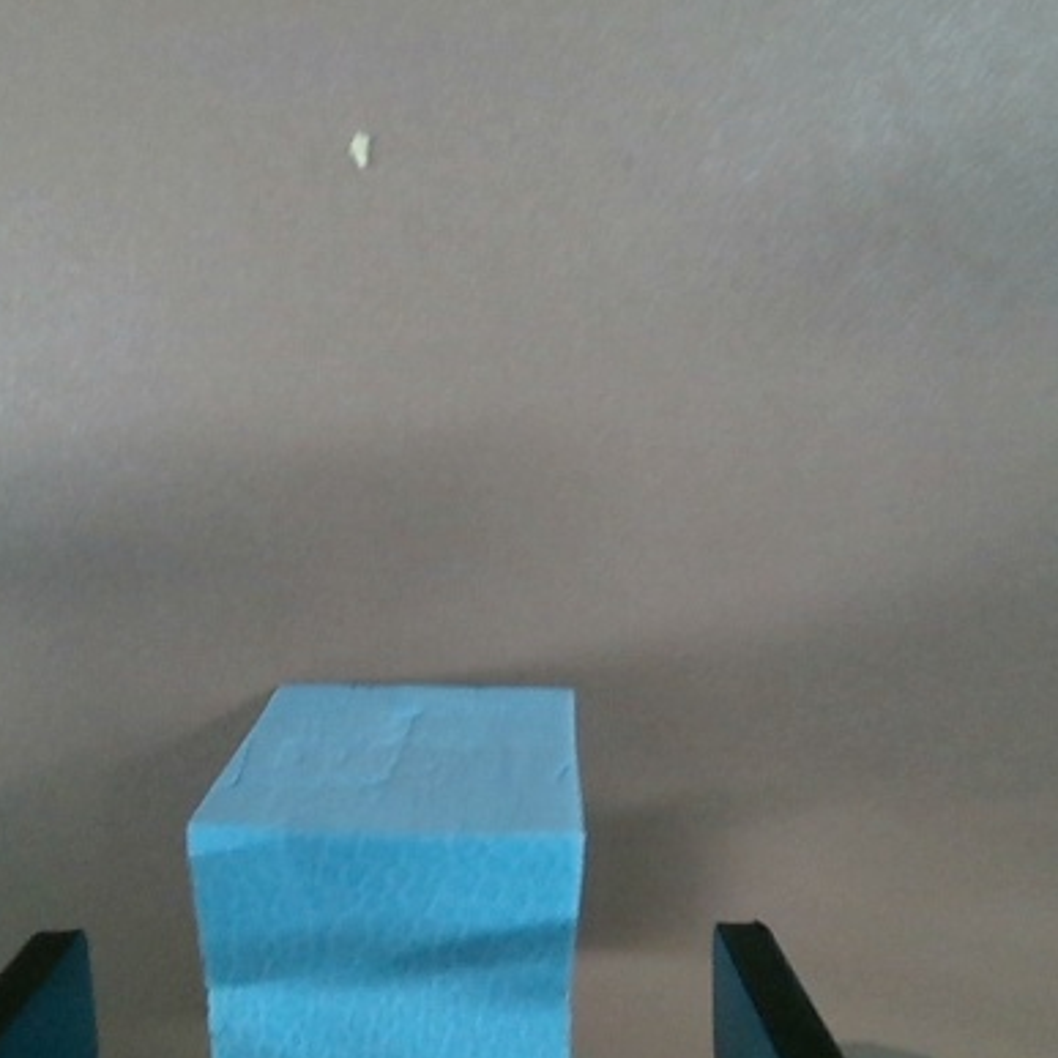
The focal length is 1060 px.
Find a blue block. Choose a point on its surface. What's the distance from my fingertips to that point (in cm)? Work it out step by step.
Where the fingertips would meet: at (404, 947), depth ~ 16.4 cm
Blue block: at (386, 846), depth ~ 14.8 cm
Ahead = object depth - fingertip depth = 14.8 - 16.4 = -1.6 cm
Right of the fingertips ~ -0.1 cm
Down from the fingertips ~ -2.0 cm
Distance = sqrt(ahead**2 + right**2 + down**2) = sqrt((-1.6)**2 + (-0.1)**2 + (-2.0)**2) = 2.6 cm
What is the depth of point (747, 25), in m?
0.18
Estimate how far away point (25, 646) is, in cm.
21.1
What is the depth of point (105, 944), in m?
0.23
